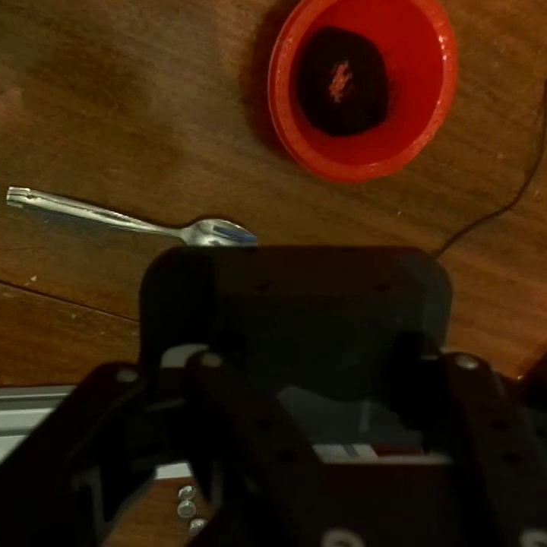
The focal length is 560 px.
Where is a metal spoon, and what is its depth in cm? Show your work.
Location: (105, 216)
Opposite edges: (6, 200), (257, 240)
Span in the image = √((257 − 6)² + (240 − 200)²) = 254 px
Real span ≈ 20.5 cm
Depth = focal length × real span ÷ span in the image = 560 × 20.5 ÷ 254 = 45.2 cm
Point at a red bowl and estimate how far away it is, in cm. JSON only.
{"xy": [421, 76], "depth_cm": 44.4}
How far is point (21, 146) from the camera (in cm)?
42.6
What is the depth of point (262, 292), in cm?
14.5
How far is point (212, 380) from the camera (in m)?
0.12
